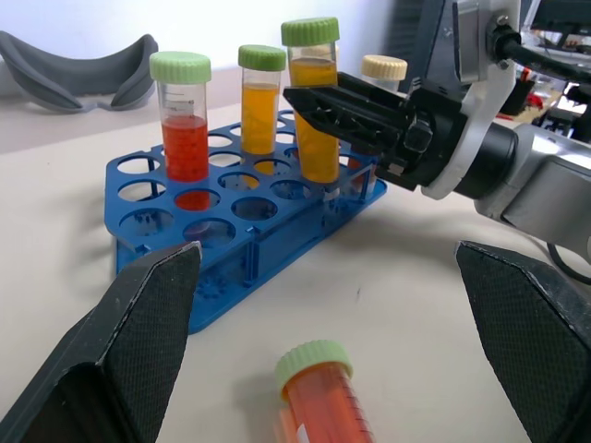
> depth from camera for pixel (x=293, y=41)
21.3 cm
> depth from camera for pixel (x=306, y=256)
25.6 cm
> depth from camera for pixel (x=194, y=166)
23.6 cm
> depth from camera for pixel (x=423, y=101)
20.7 cm
